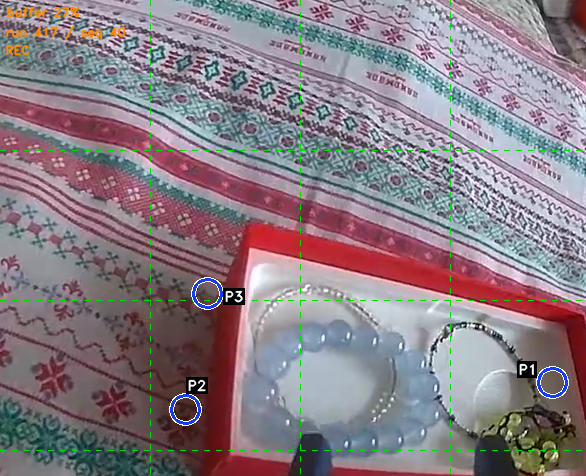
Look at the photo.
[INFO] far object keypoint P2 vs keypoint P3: Keypoint P3
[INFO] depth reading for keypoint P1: 21.8 centimeters
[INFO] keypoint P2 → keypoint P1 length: 17.1 centimeters
